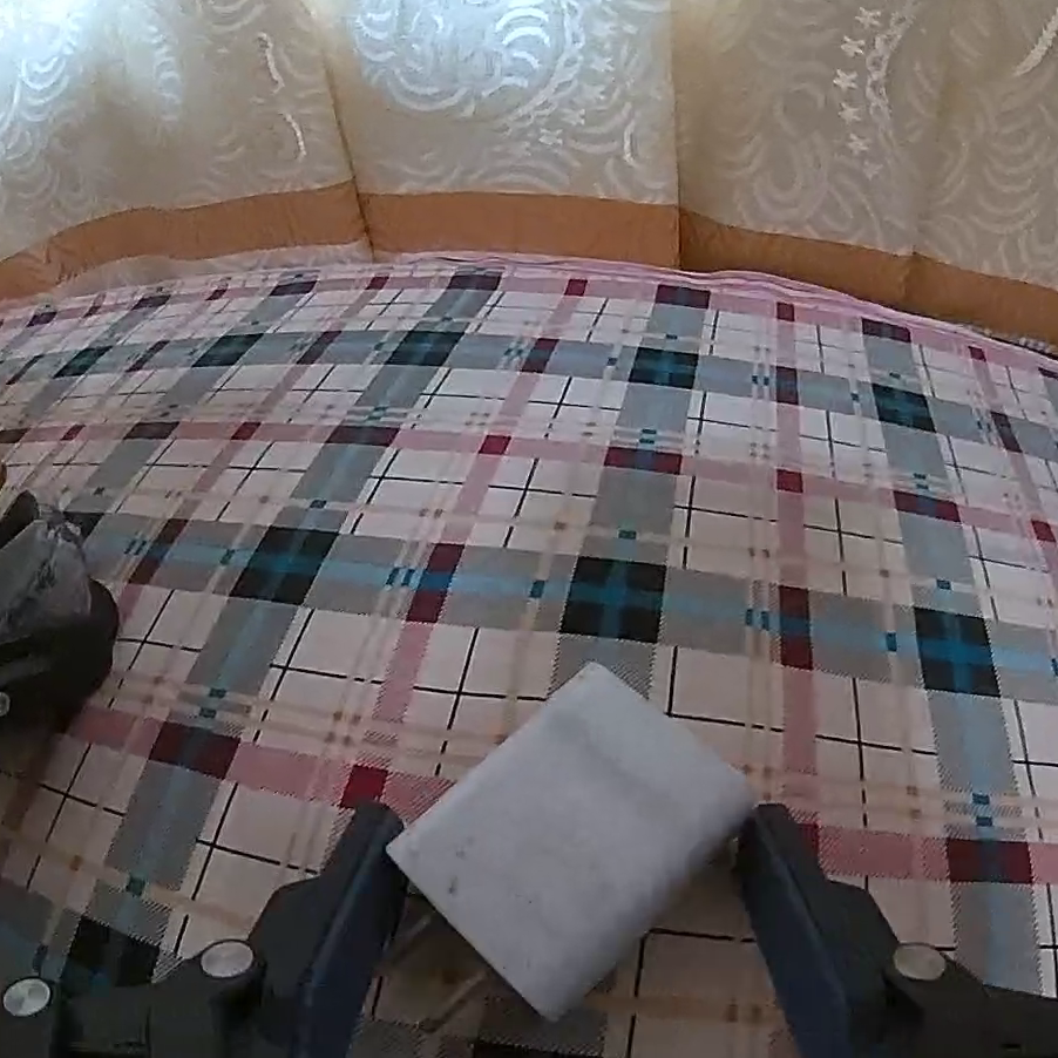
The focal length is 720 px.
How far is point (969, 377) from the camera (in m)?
0.237
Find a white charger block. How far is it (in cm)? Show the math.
Location: (556, 853)
Endpoints: (495, 750), (659, 914)
Span in pixels = √((659 - 495)² + (914 - 750)²) = 232 px
Actual span ≈ 3.6 cm
Depth = focal length × actual span / span in pixels = 720 × 3.6 / 232 = 11.2 cm
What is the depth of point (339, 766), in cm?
13.6
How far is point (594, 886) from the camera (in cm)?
10.0
